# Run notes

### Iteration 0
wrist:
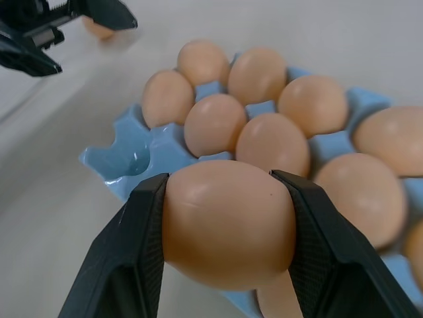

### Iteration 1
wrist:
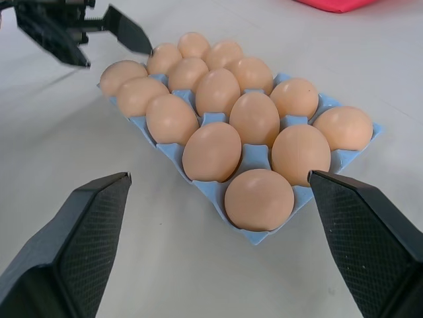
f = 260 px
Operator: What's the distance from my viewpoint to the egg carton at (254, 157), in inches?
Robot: 7.0 in
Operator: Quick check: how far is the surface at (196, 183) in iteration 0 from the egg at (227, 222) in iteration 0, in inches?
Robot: 0.6 in
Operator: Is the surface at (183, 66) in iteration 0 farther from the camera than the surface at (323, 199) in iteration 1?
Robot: Yes
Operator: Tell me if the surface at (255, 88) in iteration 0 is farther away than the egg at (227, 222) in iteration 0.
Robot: Yes
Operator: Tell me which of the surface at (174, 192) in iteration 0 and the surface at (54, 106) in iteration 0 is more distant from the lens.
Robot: The surface at (54, 106) in iteration 0
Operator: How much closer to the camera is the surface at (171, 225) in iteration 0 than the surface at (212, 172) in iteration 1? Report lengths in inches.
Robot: 3.5 in
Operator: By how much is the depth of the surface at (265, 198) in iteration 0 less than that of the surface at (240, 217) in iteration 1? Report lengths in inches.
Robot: 2.8 in
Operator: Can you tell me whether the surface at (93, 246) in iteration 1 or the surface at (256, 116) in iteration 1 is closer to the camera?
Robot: The surface at (93, 246) in iteration 1
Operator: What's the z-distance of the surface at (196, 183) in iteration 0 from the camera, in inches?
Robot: 3.2 in
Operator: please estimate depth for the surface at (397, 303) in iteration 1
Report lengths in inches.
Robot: 2.3 in
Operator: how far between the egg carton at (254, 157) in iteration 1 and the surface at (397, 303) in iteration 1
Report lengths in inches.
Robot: 4.9 in
